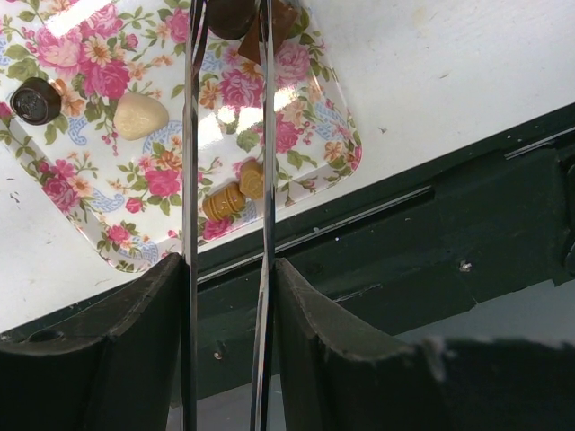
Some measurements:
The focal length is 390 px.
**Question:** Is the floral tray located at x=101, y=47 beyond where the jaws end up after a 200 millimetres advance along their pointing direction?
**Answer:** no

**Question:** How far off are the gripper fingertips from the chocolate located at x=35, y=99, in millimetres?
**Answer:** 182

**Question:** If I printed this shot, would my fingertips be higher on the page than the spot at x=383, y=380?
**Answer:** yes

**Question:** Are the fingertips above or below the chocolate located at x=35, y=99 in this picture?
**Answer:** below

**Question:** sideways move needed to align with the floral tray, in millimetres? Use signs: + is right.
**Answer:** -83

